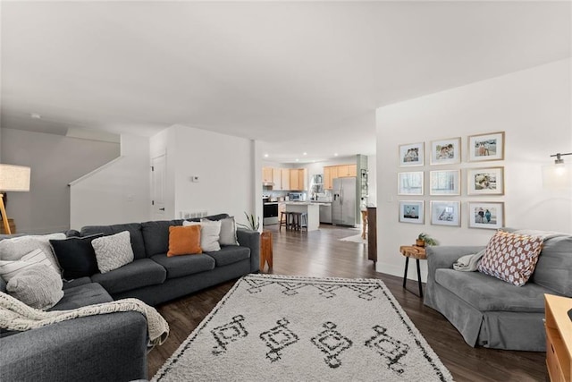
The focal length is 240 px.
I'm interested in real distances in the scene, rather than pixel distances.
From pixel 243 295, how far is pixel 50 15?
3033 millimetres

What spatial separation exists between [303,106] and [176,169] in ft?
8.79

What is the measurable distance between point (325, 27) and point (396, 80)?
1.36 m

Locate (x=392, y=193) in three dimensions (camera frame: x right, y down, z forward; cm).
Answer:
(164, 4, 374)

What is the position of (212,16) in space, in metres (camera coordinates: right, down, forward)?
(-0.55, -1.29, 1.81)

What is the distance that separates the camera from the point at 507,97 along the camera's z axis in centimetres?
277

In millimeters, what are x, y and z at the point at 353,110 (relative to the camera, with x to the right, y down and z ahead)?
(1094, -1304, 3959)

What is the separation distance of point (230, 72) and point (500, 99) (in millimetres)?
3093

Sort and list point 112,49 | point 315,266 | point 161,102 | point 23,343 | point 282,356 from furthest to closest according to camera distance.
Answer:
point 315,266 → point 161,102 → point 112,49 → point 282,356 → point 23,343

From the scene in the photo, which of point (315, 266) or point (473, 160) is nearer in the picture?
point (473, 160)

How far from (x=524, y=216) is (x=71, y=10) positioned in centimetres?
456

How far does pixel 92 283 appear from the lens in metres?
2.27

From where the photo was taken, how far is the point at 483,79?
2.85m

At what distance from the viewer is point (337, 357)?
182cm

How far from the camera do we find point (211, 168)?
5.27m

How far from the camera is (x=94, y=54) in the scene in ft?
7.52

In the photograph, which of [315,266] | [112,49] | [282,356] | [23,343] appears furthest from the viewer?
[315,266]

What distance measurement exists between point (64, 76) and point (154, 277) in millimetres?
2452

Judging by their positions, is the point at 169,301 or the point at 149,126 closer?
the point at 169,301

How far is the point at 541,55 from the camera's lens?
2381 mm

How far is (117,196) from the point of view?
539 cm

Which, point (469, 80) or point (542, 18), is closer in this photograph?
point (542, 18)

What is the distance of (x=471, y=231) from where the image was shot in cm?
305
